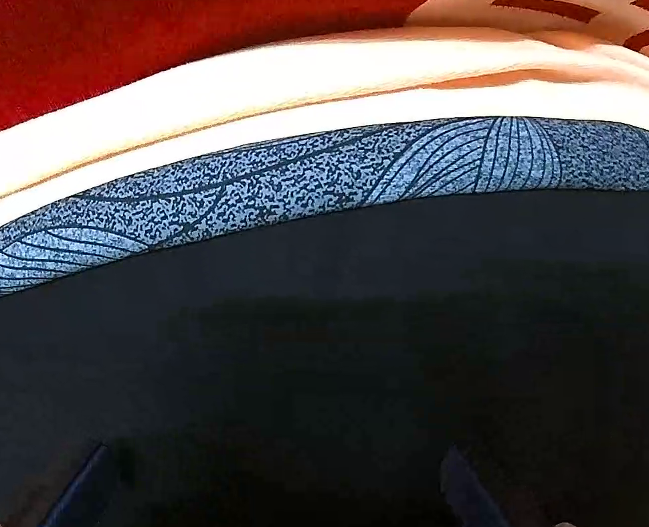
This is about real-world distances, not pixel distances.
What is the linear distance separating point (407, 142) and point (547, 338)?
3.23 inches

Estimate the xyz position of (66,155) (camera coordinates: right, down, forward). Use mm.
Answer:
(-103, -48, 141)

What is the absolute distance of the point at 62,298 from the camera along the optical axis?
0.129 metres

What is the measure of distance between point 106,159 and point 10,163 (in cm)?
5.2

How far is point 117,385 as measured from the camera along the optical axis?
0.114m

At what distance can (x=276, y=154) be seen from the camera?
5.55 inches

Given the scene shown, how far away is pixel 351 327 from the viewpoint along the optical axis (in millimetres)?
123

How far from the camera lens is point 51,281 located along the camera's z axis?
13.3cm

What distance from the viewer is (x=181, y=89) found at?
14.5 cm

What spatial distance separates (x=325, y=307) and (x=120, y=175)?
0.302 ft

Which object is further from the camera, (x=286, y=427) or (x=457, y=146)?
(x=457, y=146)

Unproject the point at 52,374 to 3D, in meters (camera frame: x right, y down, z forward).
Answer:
(-0.093, 0.036, 0.115)

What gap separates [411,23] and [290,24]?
0.050 metres

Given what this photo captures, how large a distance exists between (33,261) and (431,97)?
6.59 inches

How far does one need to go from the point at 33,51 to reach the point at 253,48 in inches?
3.44

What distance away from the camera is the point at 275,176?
14.0 centimetres

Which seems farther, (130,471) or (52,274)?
(52,274)

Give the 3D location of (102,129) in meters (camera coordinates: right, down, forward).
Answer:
(-0.086, -0.057, 0.142)

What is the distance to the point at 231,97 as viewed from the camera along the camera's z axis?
14.4 centimetres

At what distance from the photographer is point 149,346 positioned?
0.120 m
